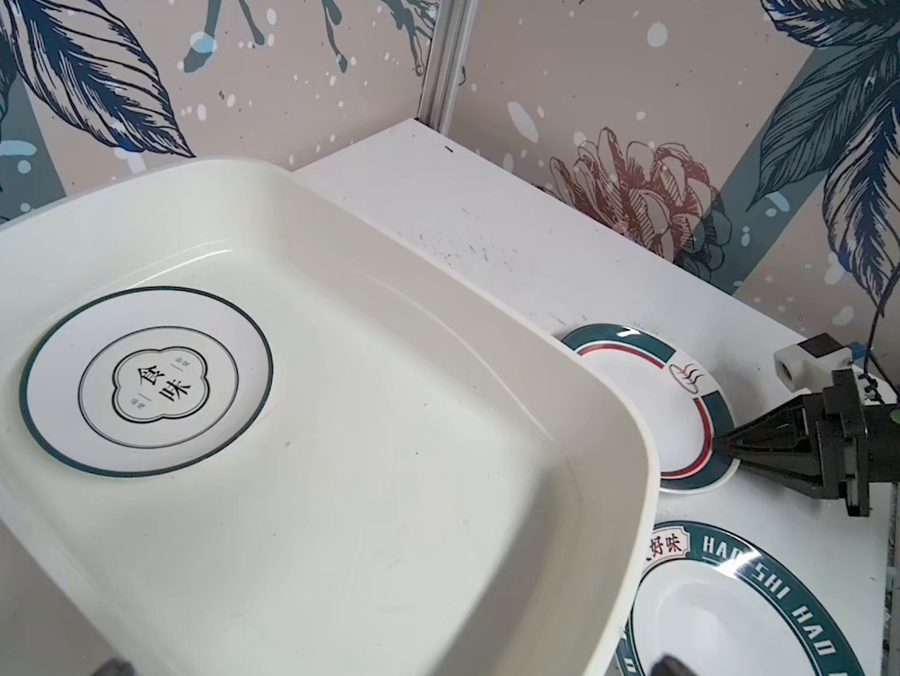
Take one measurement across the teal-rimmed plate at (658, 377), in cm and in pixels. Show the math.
Actual size ≈ 18.3 cm
Opposite edges: (615, 324), (720, 484)
Size in the image = sqrt((720 - 615)^2 + (484 - 324)^2) = 191 px
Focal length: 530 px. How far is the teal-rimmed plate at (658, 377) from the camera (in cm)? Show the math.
Distance from the camera = focal length * actual size / size in the image = 530 * 18.3 / 191 = 50.8 cm
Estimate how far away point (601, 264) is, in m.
0.65
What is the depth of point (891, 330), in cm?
62.1
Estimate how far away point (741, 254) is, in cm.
68.2
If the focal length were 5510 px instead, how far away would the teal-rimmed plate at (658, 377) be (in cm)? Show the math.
Distance from the camera = focal length * actual size / size in the image = 5510 * 18.3 / 191 = 527.9 cm
